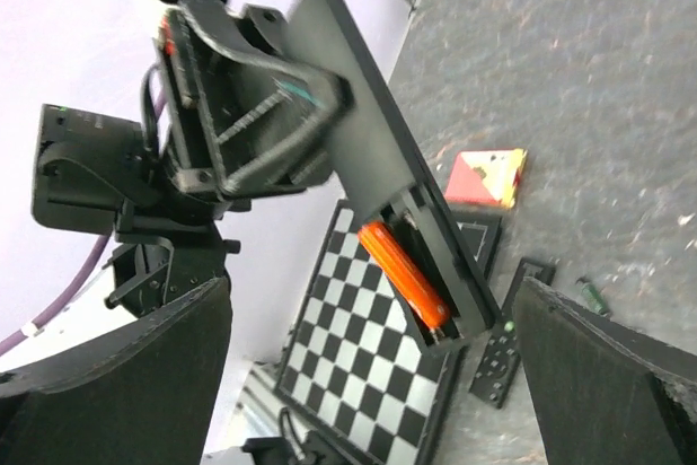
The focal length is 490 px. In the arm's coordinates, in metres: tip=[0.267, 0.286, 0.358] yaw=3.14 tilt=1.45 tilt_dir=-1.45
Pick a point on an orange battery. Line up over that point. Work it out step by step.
Orange battery: pixel (378, 242)
Where the gripper would land: (437, 312)
Offset right in the picture ≈ -0.009 m
Offset up in the picture ≈ 0.024 m
Picture right, in the arm's axes = (cos(yaw), sin(yaw)) = (cos(3.14), sin(3.14)) = (-1.000, 0.002)
Picture up, in the arm's axes = (-sin(yaw), cos(yaw)) = (-0.002, -1.000)
Move = offset right × picture right + offset up × picture up = -0.009 × (-1.000, 0.002) + 0.024 × (-0.002, -1.000) = (0.009, -0.024) m
Target = tip + move = (0.267, 0.286) + (0.009, -0.024) = (0.276, 0.262) m
Length of the move = √(0.009² + (-0.024)²) = 0.026 m
Lined up to begin with (within 0.02 m)? 0.026 ≥ 0.02, so no
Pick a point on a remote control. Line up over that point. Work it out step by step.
Remote control: pixel (494, 373)
Where the gripper would land: (437, 312)
Offset right in the picture ≈ -0.167 m, ignoring height (the point only appears right of the landing spot because of the viewpoint)
Offset up in the picture ≈ 0.058 m, ignoring height (the point only appears below the landing spot because of the viewpoint)
Picture right, in the arm's axes = (cos(yaw), sin(yaw)) = (cos(3.14), sin(3.14)) = (-1.000, 0.002)
Picture up, in the arm's axes = (-sin(yaw), cos(yaw)) = (-0.002, -1.000)
Move = offset right × picture right + offset up × picture up = -0.167 × (-1.000, 0.002) + 0.058 × (-0.002, -1.000) = (0.167, -0.058) m
Target = tip + move = (0.267, 0.286) + (0.167, -0.058) = (0.434, 0.228) m
Length of the move = √(0.167² + (-0.058)²) = 0.177 m
Lined up to begin with (within 0.02 m)? 0.177 ≥ 0.02, so no
